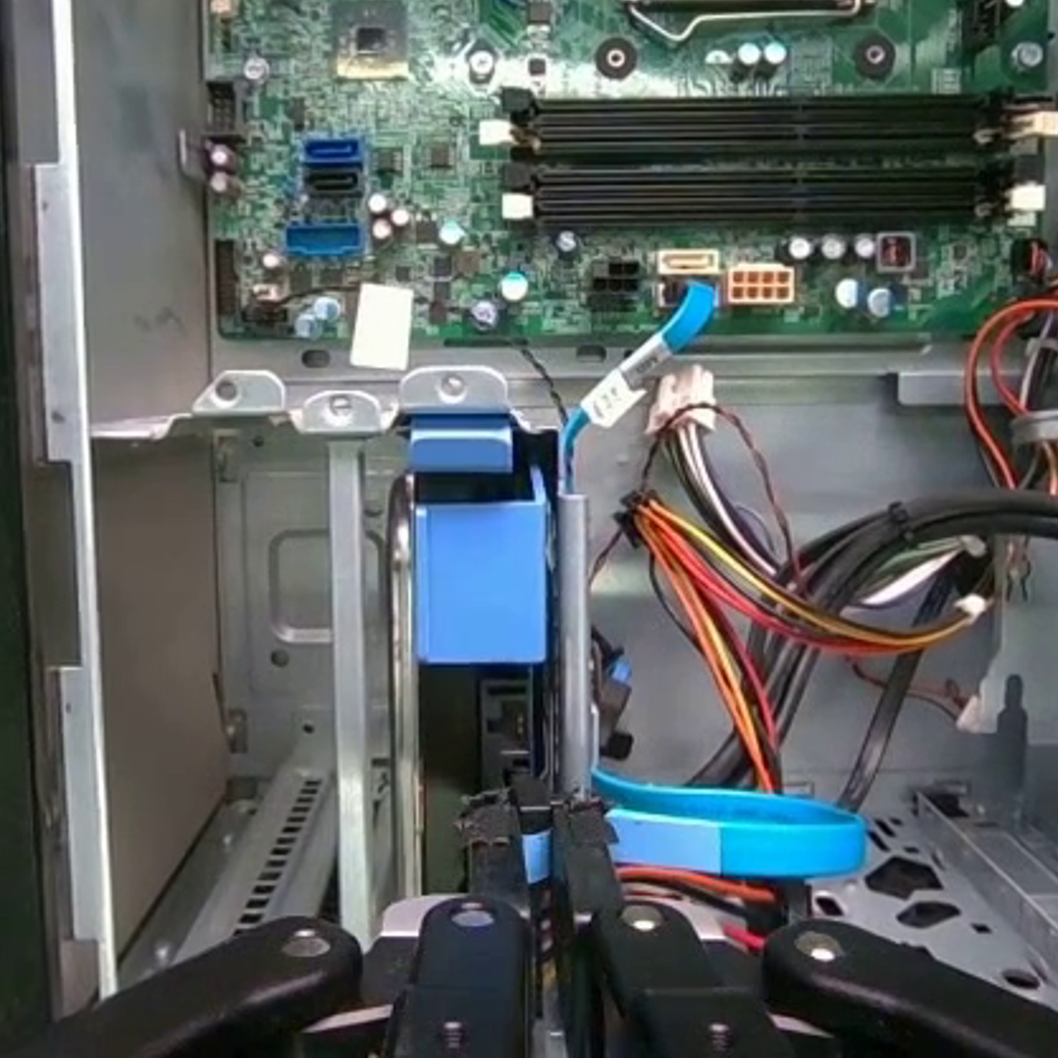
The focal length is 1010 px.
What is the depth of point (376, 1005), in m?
0.103
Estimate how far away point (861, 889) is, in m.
0.274
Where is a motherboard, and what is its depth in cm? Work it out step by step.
Position in the image: (534, 82)
Edge pixels: (206, 91), (1044, 91)
Size in pixels = 1044 − 206 = 838 px
True size ≈ 24.6 cm
Distance from the camera = focal length × true size ÷ size in pixels = 1010 × 24.6 ÷ 838 = 29.6 cm
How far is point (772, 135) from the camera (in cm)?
29.1
